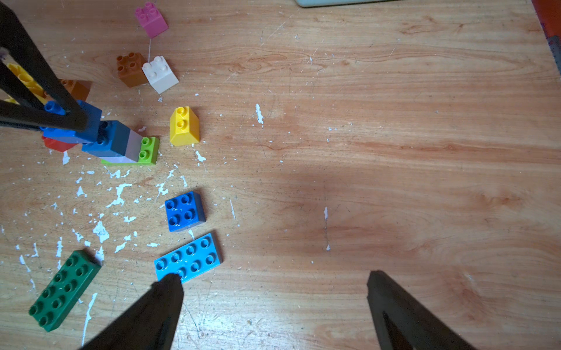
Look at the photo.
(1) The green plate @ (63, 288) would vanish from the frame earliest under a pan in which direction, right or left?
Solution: right
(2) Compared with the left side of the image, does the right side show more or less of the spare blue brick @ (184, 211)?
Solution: less
